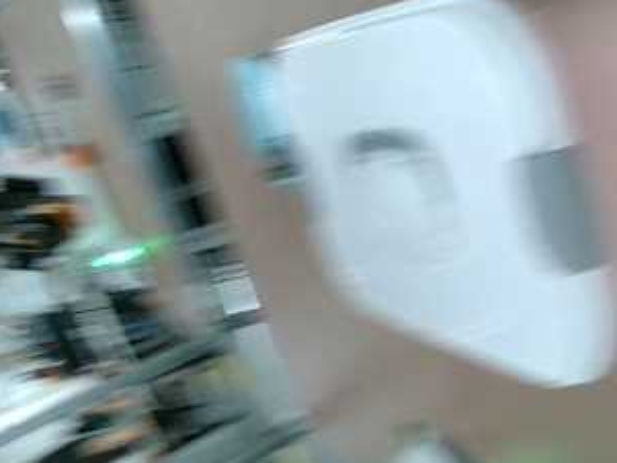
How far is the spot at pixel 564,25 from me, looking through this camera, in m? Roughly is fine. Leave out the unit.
0.41
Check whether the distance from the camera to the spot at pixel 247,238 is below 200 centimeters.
yes
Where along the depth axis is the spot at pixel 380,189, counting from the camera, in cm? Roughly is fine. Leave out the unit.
56
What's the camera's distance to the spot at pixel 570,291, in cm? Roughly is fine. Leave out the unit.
43
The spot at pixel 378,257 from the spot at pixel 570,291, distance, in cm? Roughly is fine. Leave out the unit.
21
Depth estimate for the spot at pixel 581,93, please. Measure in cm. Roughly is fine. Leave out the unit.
40
